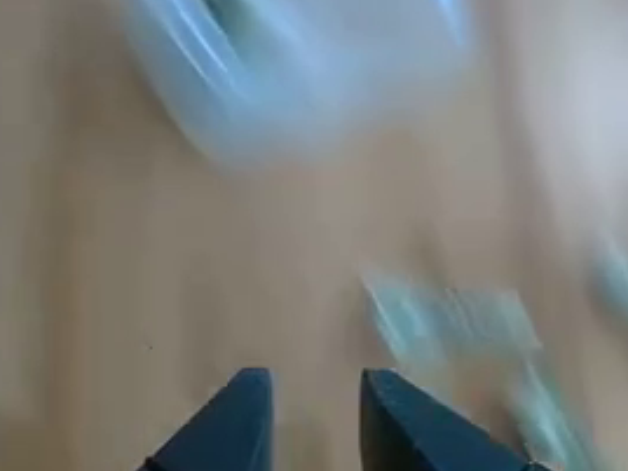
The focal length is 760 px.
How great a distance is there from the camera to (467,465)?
0.251ft

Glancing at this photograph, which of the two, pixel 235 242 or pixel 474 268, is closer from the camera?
pixel 235 242

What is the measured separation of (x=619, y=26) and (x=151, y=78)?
0.220 metres

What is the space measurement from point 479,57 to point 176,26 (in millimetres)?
151

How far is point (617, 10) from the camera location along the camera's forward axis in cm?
35.1

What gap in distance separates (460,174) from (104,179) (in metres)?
0.128

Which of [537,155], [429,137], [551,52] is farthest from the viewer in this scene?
[551,52]

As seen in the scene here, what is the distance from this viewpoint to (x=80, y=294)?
0.671ft

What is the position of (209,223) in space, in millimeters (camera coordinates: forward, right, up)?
(229, -32, 3)

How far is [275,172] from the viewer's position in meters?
0.246

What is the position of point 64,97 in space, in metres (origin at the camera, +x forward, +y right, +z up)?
(0.222, -0.073, 0.040)

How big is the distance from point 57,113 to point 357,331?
11.1cm

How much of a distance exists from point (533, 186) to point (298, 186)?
3.85 inches

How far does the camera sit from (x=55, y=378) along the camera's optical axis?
0.636 ft

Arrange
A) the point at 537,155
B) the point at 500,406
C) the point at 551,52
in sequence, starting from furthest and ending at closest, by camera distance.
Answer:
the point at 551,52 > the point at 537,155 > the point at 500,406

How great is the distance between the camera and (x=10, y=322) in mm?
194

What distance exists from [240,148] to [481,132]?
98 mm

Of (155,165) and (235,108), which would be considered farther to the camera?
(155,165)

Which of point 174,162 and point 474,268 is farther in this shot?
point 474,268

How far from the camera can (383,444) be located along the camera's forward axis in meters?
0.093

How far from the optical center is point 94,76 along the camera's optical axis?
229 mm

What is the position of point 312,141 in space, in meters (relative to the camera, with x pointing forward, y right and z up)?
(0.256, -0.001, 0.031)

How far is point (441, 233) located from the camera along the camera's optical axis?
0.266m
